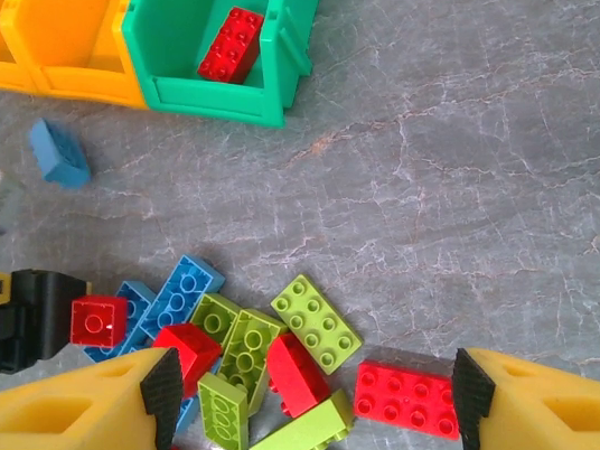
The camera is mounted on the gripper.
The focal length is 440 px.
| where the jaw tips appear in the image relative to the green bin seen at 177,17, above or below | below |
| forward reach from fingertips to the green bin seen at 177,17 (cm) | 31.2 |
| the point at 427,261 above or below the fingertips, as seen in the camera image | above |
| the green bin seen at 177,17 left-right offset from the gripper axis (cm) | 11.1 to the left |
